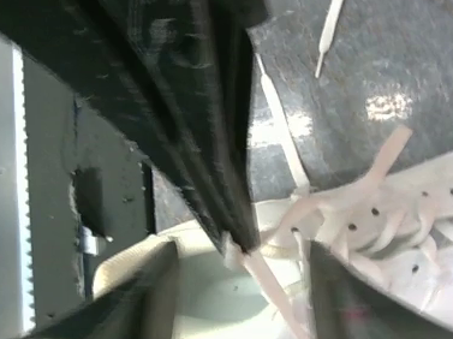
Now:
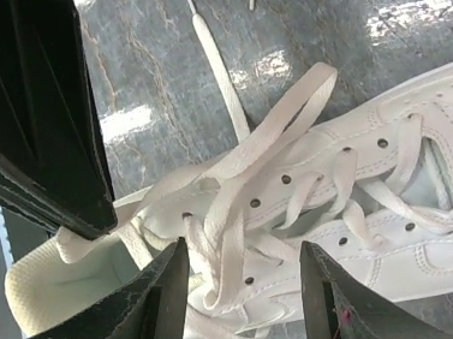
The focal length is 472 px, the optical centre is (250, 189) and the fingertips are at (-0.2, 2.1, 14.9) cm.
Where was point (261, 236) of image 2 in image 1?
[355, 254]
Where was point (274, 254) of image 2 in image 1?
[363, 270]
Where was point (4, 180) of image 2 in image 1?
[212, 168]
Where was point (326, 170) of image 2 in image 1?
[409, 207]
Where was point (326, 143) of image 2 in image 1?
[405, 187]
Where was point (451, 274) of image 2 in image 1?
out of view
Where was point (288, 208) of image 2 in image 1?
[383, 234]
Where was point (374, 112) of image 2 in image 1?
[441, 169]
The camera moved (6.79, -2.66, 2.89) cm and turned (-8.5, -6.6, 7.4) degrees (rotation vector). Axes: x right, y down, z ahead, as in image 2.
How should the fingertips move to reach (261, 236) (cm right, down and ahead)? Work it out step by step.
Same point in image 1: (355, 254)
Lens distortion: small
Corrected for the turn = (355, 254) rotated by (8.5, 6.6, -7.4) degrees = (416, 167)
Disparity in x = 416 - 261 = 155 px
Pixels from centre = 416 - 250 = 166 px
Depth = (focal length * move right - pixels from centre * move ahead) / disparity = (472 * 6.79 - 166 * 2.89) / 155 = (3204.88 - 479.74) / 155 = 2725.14 / 155 = 17.6 cm
Right of the camera = (x - centre x) * depth / focal length = (261 - 250) * 17.6 / 472 = 0.4 cm
Down from the camera = (y - centre y) * depth / focal length = (236 - 189) * 17.6 / 472 = 1.8 cm
Offset = (right, down, depth) - fingertips = (0.4, 1.8, 17.6) - (-0.2, 2.1, 14.9) = (0.6, -0.3, 2.7) cm
Is that point where the fingertips would close? no
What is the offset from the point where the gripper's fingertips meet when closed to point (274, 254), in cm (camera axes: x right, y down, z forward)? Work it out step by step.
Same point in image 1: (363, 270)
Lens distortion: small
Corrected for the turn = (363, 270) rotated by (8.5, 6.6, -7.4) degrees = (426, 182)
Disparity in x = 426 - 274 = 152 px
Pixels from centre = 426 - 250 = 176 px
Depth = (focal length * move right - pixels from centre * move ahead) / disparity = (472 * 6.79 - 176 * 2.89) / 152 = (3204.88 - 508.64) / 152 = 2696.24 / 152 = 17.7 cm
Right of the camera = (x - centre x) * depth / focal length = (274 - 250) * 17.7 / 472 = 0.9 cm
Down from the camera = (y - centre y) * depth / focal length = (254 - 189) * 17.7 / 472 = 2.4 cm
Offset = (right, down, depth) - fingertips = (0.9, 2.4, 17.7) - (-0.2, 2.1, 14.9) = (1.1, 0.3, 2.8) cm
Is that point where the fingertips would close? no
